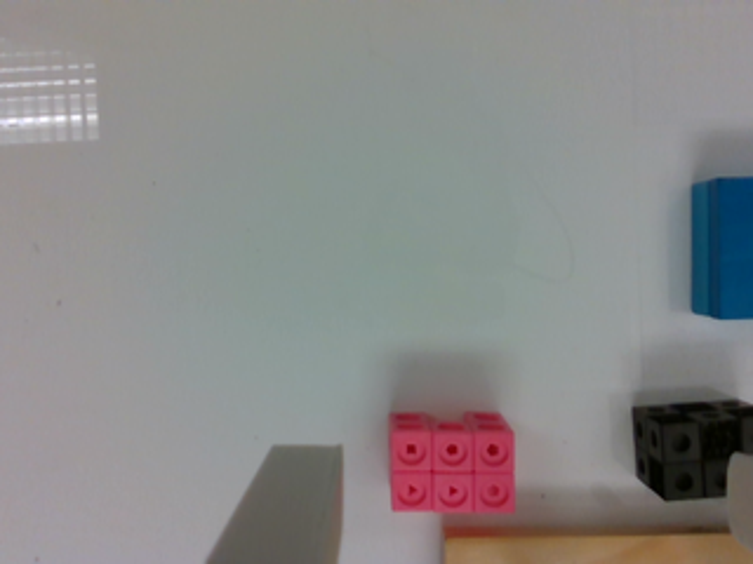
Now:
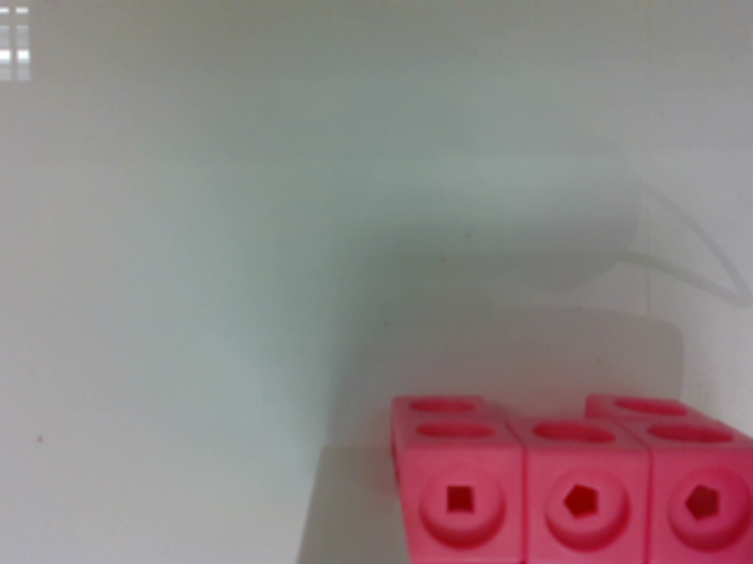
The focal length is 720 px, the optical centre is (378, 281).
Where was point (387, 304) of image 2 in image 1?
[394, 380]
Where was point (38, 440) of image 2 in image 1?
[256, 438]
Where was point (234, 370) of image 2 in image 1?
[333, 408]
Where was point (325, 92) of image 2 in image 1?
[367, 295]
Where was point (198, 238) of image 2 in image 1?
[317, 355]
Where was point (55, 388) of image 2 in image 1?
[262, 417]
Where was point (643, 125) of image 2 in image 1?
[498, 303]
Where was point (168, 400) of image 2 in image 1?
[307, 421]
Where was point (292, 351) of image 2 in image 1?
[356, 400]
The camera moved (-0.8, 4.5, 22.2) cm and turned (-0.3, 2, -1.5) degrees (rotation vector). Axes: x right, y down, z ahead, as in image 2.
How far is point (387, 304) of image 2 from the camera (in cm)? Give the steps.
Same point in image 1: (394, 380)
Lens distortion: small
Corrected for the turn = (394, 380) rotated by (0.3, -2, 1.5) degrees = (366, 376)
Disparity in y = 376 - 304 = 72 px
Pixels from centre = 376 - 281 = 95 px
Depth = (focal length * move down - pixels from centre * move ahead) / disparity = (720 * 4.5 - 95 * 22.2) / 72 = (3240 - 2109) / 72 = 1131 / 72 = 15.7 cm
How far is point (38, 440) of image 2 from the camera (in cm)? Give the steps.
Same point in image 1: (256, 438)
Lens distortion: small
Corrected for the turn = (256, 438) rotated by (0.3, -2, 1.5) degrees = (226, 431)
Disparity in x = 226 - 38 = 188 px
Pixels from centre = 226 - 378 = -152 px
Depth = (focal length * move right - pixels from centre * move ahead) / disparity = (720 * (-0.8) - (-152) * 22.2) / 188 = (-576 - (-3374.4)) / 188 = 2798.4 / 188 = 14.9 cm
